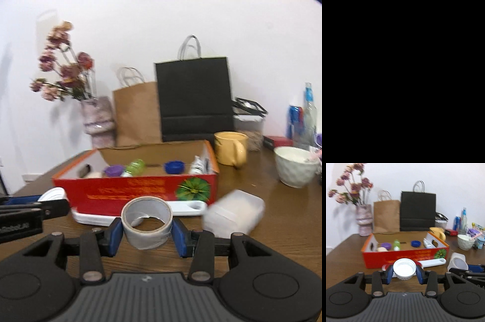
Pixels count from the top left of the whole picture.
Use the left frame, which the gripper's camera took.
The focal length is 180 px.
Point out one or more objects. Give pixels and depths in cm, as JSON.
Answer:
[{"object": "tape roll", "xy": [147, 222], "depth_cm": 29.6}]

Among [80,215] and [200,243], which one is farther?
[80,215]

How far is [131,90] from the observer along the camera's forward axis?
27.16 inches

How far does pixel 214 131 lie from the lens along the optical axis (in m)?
0.59

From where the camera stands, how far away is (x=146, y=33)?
63.1cm

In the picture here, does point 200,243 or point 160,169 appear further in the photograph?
point 160,169

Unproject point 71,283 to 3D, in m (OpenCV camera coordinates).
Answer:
(-0.028, 0.038, 0.044)

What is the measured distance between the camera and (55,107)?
2.862 feet

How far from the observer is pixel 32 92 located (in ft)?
2.88

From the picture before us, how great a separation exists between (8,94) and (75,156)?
0.86 m

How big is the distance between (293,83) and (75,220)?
842 millimetres

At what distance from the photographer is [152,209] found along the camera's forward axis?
0.506 ft

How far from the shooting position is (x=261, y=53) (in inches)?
21.41

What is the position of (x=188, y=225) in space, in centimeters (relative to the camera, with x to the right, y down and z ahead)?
(4.5, 10.1, 27.6)

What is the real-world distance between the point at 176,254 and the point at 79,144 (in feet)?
2.80

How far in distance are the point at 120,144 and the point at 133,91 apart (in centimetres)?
22.9

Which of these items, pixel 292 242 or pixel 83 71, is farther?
pixel 83 71

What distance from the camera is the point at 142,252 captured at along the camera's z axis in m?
0.23
